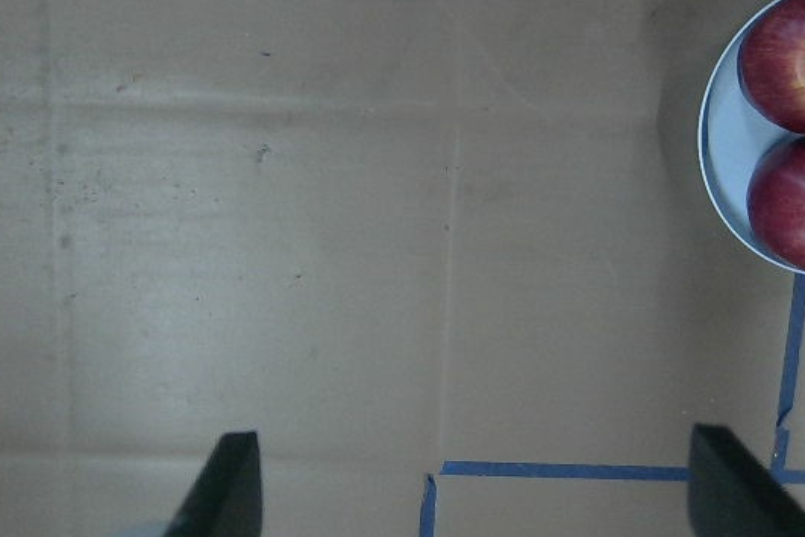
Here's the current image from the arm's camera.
Left or right: which direction should I push the plate seen at 737,134 to close its gap with the photo's centre line?
=> left
To centre the plate seen at 737,134 by trimming the frame, which side should I trim, left or right?
=> left
